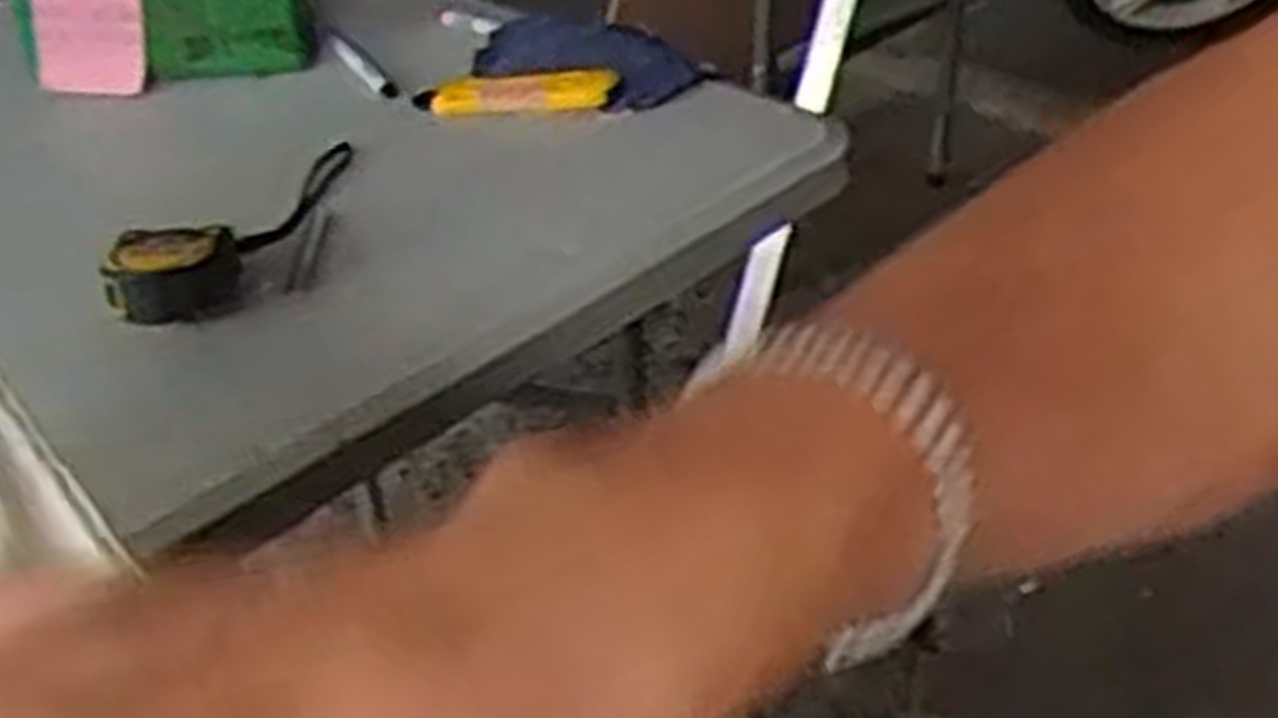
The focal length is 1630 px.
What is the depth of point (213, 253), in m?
0.969
